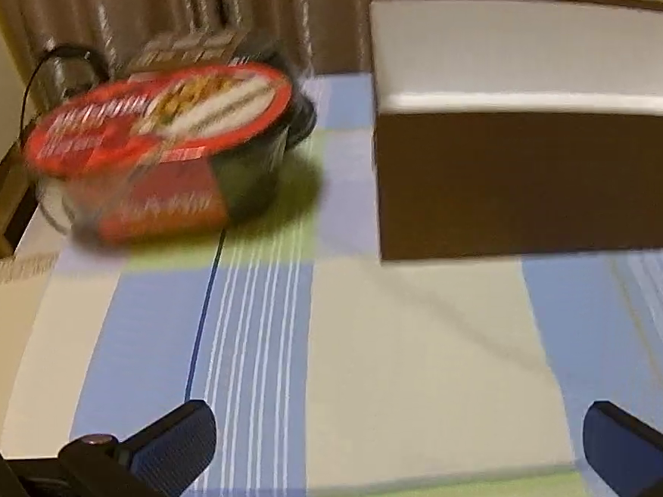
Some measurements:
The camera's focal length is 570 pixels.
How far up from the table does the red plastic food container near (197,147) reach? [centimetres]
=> I'd say 9.5 cm.
